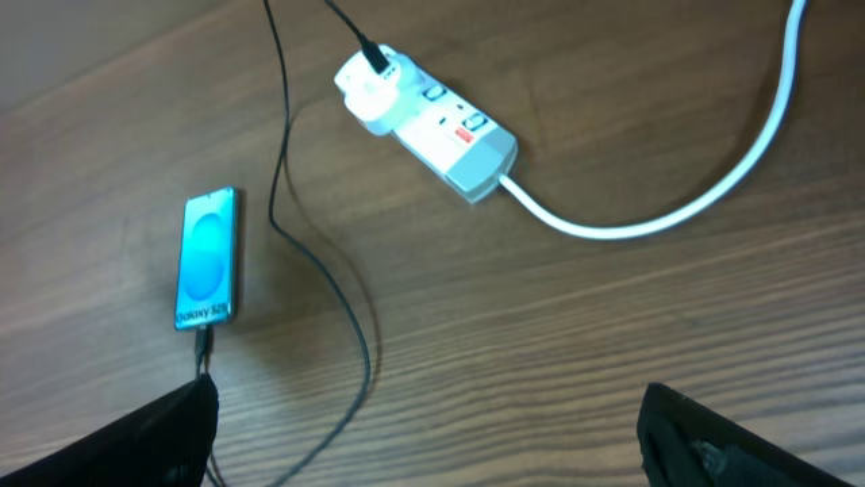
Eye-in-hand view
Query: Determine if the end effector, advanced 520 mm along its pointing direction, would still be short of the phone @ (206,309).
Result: No.
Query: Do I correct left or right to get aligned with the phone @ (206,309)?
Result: Left.
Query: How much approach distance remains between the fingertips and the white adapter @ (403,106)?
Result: 33.3 cm.
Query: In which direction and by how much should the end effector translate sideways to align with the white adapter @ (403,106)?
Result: Left 2.4 cm.
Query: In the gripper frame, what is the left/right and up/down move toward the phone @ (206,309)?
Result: Left 21.8 cm, then down 16.4 cm.
